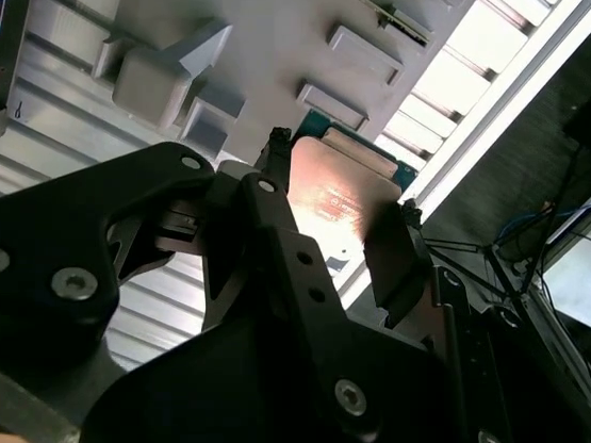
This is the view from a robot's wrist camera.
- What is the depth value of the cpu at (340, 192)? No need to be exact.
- approx. 14 cm
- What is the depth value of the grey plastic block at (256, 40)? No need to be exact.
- approx. 31 cm
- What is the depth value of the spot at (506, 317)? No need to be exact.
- approx. 11 cm
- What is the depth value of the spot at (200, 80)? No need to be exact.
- approx. 33 cm
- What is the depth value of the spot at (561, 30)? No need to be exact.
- approx. 31 cm
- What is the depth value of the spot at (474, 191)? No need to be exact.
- approx. 133 cm
